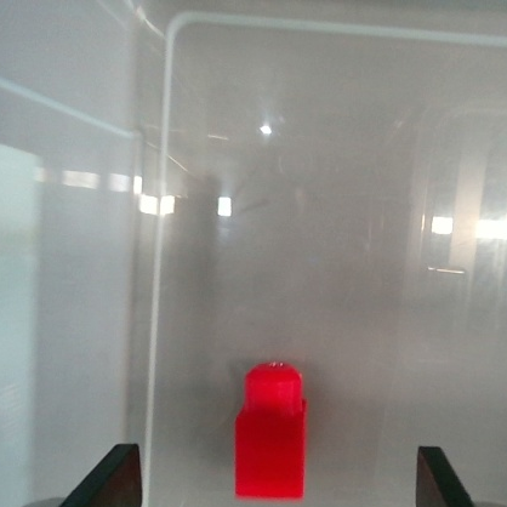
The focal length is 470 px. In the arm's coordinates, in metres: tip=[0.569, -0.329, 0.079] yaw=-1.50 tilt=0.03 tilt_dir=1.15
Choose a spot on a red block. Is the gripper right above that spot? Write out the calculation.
Red block: pixel (271, 423)
Where the gripper would land: (287, 432)
Offset right in the picture ~ -0.008 m
Offset up in the picture ~ 0.004 m
Picture right, in the arm's axes = (cos(yaw), sin(yaw)) = (cos(-1.50), sin(-1.50)) = (0.071, -0.997)
Picture up, in the arm's axes = (-sin(yaw), cos(yaw)) = (0.997, 0.071)
Move = offset right * picture right + offset up * picture up = -0.008 * (0.071, -0.997) + 0.004 * (0.997, 0.071) = (0.003, 0.008) m
Goal = tip + move = (0.569, -0.329) + (0.003, 0.008) = (0.572, -0.321) m
Length of the move = sqrt(0.003**2 + 0.008**2) = 0.009 m
Lined up (within 0.02 m)? 0.009 < 0.02, so yes
